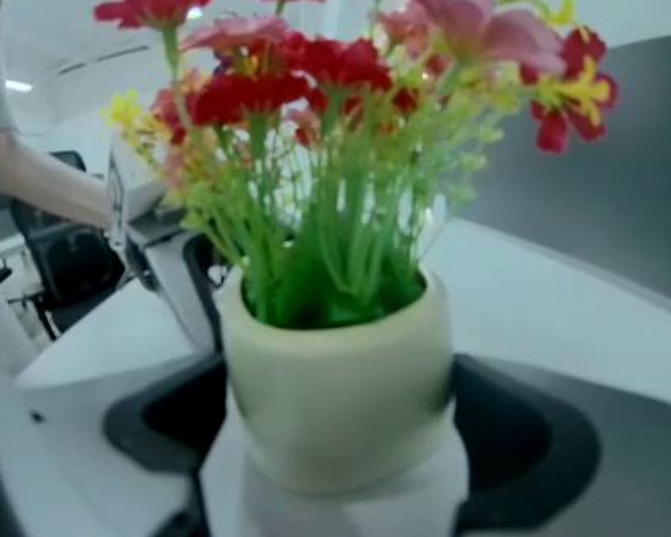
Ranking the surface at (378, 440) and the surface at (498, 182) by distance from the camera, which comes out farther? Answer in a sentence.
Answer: The surface at (498, 182) is more distant.
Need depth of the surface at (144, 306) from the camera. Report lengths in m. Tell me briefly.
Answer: 0.232 meters or so.
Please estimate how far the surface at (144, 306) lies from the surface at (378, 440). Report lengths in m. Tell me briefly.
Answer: About 0.279 meters apart.
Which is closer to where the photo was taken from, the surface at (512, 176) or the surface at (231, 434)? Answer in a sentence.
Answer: It looks like the surface at (231, 434) is nearer.
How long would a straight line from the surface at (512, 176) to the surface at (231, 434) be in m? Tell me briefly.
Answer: About 0.454 meters, straight-line.
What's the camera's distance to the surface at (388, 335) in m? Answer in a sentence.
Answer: I'd say 0.075 meters.
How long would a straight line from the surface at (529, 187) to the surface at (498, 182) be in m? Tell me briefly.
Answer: About 0.065 meters apart.
